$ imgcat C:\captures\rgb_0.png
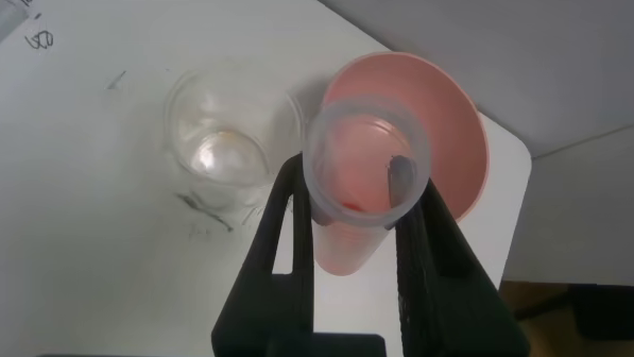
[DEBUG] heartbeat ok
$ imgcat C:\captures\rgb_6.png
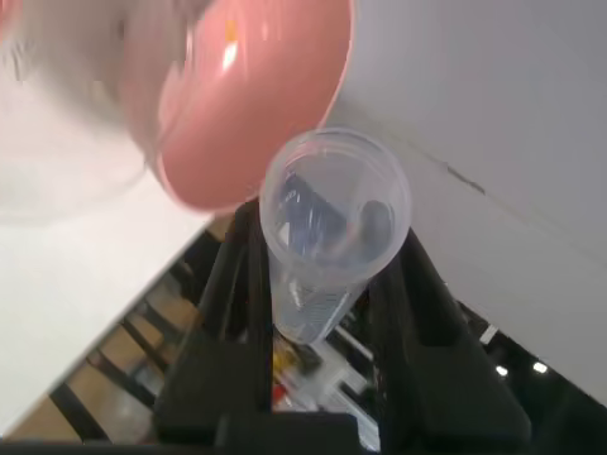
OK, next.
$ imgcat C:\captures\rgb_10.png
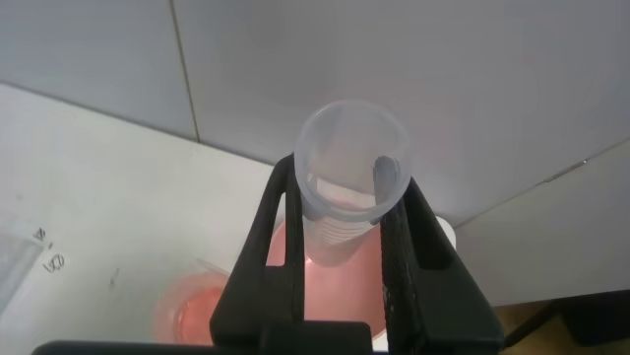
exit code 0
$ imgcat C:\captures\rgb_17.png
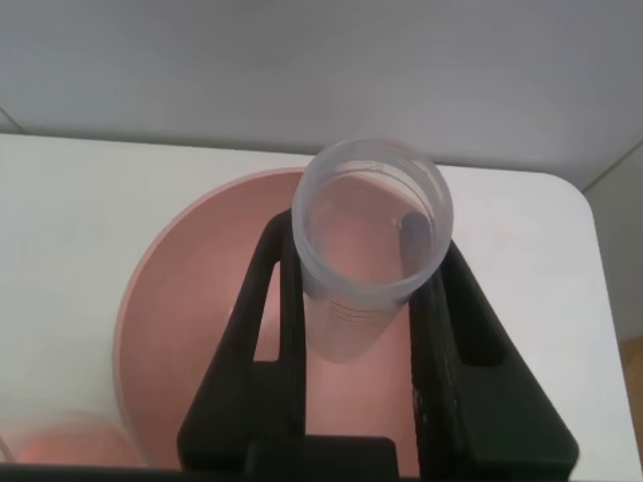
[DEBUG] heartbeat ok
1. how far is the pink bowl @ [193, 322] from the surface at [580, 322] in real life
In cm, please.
Looks like 21.9 centimetres.
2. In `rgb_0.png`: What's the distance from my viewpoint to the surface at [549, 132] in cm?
Roughly 38.0 centimetres.
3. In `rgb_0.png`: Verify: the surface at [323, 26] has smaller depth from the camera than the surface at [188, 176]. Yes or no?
no
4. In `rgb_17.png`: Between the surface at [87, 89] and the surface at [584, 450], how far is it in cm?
They're about 33.9 centimetres apart.
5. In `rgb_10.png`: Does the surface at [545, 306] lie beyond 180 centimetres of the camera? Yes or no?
no
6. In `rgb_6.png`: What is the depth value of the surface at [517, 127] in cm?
Roughly 31.0 centimetres from the viewpoint.
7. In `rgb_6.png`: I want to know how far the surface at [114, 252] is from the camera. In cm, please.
The depth is 31.9 centimetres.
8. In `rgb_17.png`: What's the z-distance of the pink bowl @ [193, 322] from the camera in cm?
Maybe 21.4 centimetres.
